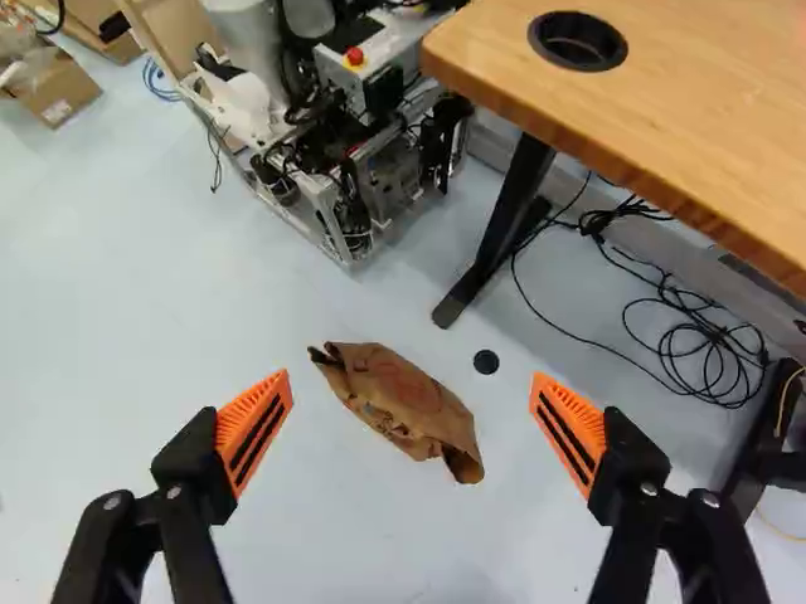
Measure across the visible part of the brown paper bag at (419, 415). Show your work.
Actual size ≈ 35.1 cm
Edge pixels: (325, 344), (481, 463)
Size in the image = √((481 - 325)² + (463 - 344)²) = 196 px
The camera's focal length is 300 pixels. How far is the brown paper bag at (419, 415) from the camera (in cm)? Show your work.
Depth = focal length · actual size / size in the image = 300 · 35.1 / 196 = 53.7 cm
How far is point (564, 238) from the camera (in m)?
1.009
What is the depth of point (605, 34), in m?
0.275
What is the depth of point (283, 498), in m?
0.750
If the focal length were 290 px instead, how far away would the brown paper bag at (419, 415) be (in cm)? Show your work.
Depth = focal length · actual size / size in the image = 290 · 35.1 / 196 = 51.9 cm
